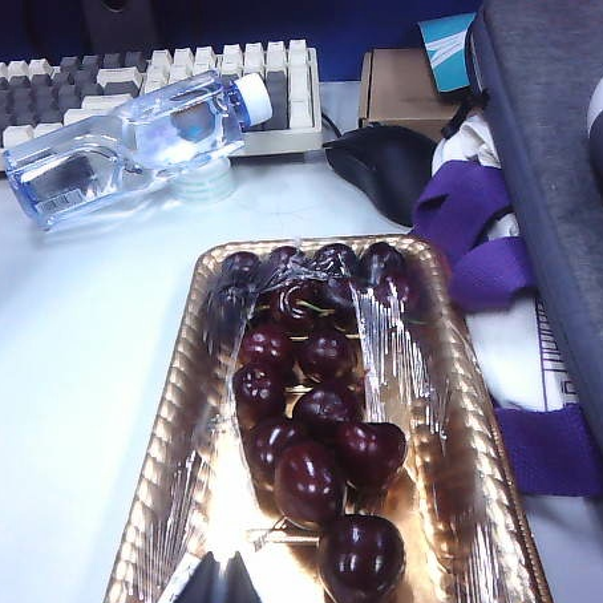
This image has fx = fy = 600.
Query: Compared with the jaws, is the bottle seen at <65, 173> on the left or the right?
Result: left
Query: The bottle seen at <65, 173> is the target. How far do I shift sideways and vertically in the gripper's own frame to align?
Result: 5.5 in left and 1.9 in down
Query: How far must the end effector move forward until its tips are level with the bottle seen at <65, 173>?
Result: approx. 13.0 in
